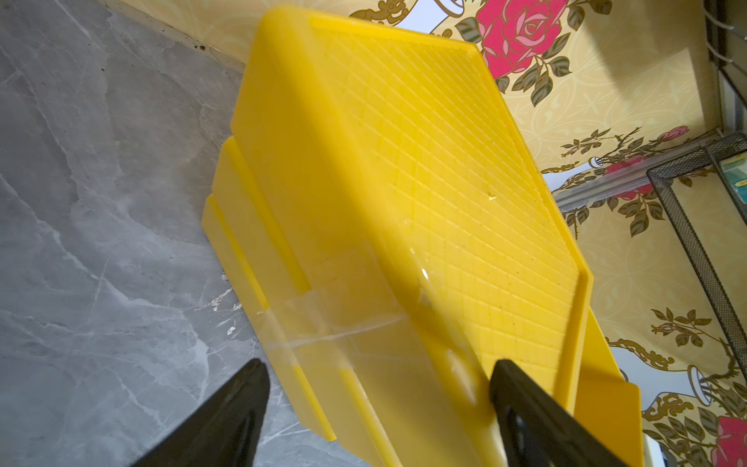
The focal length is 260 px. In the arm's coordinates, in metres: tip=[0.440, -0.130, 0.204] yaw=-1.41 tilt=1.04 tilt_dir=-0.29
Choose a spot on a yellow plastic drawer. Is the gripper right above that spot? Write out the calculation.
Yellow plastic drawer: at (382, 213)
Going straight down, the gripper lands at: (246, 360)
Gap right in the picture ≈ -0.016 m, ignoring height (the point only appears right of the landing spot because of the viewpoint)
Gap up in the picture ≈ 0.047 m
Picture right, in the arm's axes = (cos(yaw), sin(yaw)) = (cos(-1.41), sin(-1.41)) = (0.160, -0.987)
Picture up, in the arm's axes = (-sin(yaw), cos(yaw)) = (0.987, 0.160)
Move = gap right * picture right + gap up * picture up = -0.016 * (0.160, -0.987) + 0.047 * (0.987, 0.160) = (0.044, 0.023) m
Target = tip + move = (0.440, -0.130) + (0.044, 0.023) = (0.484, -0.107) m
Length of the move = sqrt(0.044^2 + 0.023^2) = 0.050 m
Lined up (within 0.02 m)? 0.050 >= 0.02, so no
